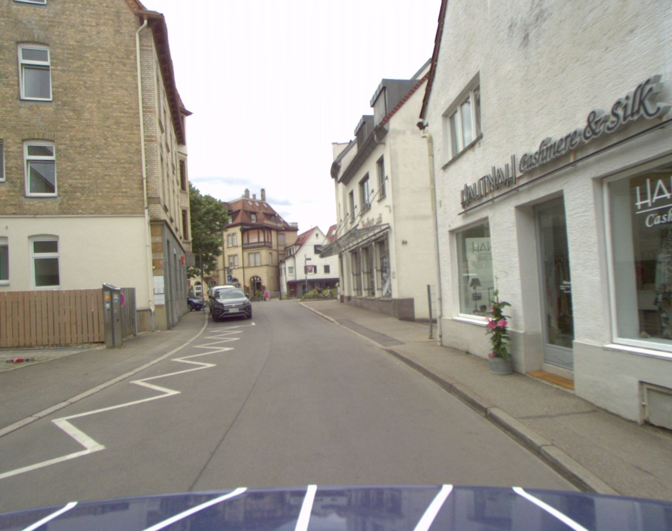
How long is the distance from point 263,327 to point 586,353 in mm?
12677

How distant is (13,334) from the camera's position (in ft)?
33.0

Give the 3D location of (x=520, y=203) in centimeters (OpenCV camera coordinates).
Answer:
(234, -79, 534)

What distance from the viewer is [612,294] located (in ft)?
13.2

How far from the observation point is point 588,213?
163 inches

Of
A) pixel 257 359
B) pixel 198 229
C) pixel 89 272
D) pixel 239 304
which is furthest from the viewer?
pixel 198 229

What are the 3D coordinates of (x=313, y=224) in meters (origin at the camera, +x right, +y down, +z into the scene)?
(-3.63, -6.05, 60.42)

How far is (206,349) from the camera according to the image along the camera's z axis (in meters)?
10.7

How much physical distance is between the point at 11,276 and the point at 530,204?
51.2 feet

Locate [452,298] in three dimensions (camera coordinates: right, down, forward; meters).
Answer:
(2.21, 0.65, 7.82)

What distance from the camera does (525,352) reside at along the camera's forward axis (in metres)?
5.47

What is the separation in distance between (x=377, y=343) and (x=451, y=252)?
3628mm

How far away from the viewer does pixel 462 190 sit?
7093 mm

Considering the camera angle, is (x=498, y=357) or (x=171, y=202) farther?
(x=171, y=202)

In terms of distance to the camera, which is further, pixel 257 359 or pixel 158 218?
pixel 158 218

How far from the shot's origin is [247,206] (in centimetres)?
6268

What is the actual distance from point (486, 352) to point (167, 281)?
11.9 m

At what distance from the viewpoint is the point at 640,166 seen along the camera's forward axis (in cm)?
355

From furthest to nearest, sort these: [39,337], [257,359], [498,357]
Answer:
[39,337]
[257,359]
[498,357]

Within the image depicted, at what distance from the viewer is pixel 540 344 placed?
543 centimetres

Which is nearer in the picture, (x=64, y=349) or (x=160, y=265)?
(x=64, y=349)

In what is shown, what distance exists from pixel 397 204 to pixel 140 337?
1033 cm

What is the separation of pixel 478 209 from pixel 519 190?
44.9 inches
